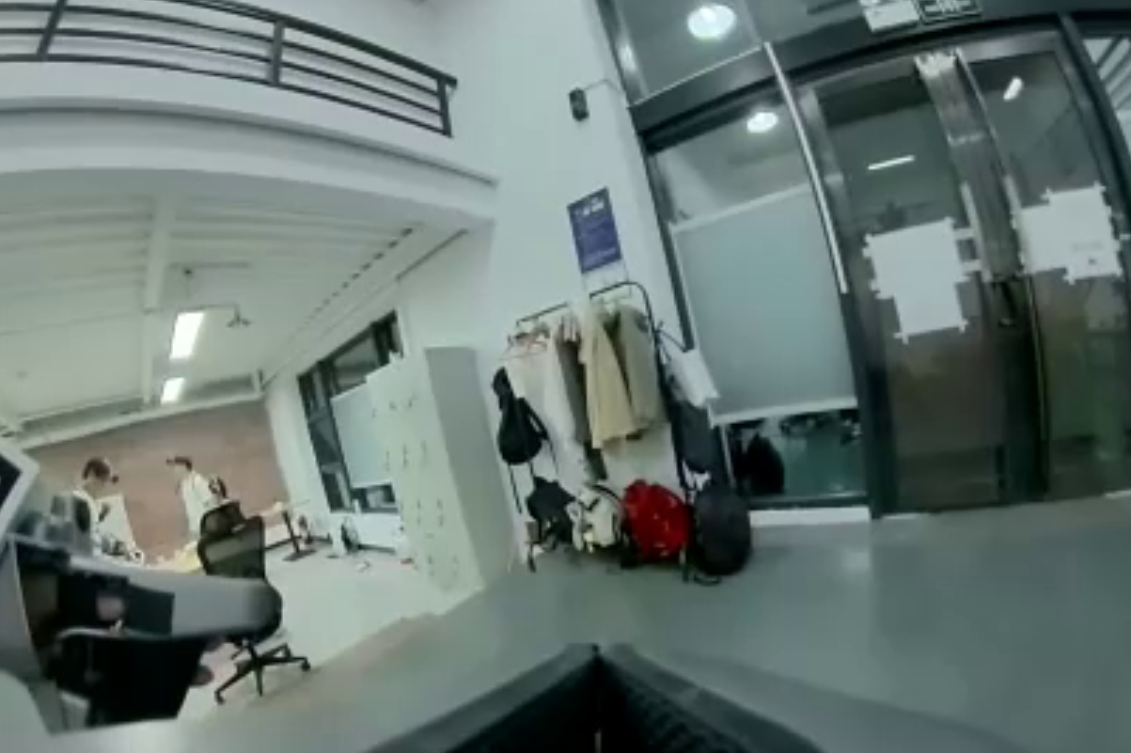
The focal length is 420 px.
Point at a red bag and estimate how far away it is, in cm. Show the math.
Pixel: (652, 511)
Opposite edges: (655, 486), (655, 559)
Apparent size = 559 − 486 = 73 px
Real size ≈ 38.2 cm
Distance from the camera = focal length × real size ÷ apparent size = 420 × 38.2 ÷ 73 = 219.8 cm
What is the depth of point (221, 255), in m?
2.319
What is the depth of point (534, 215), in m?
2.612
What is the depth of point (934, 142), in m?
1.587
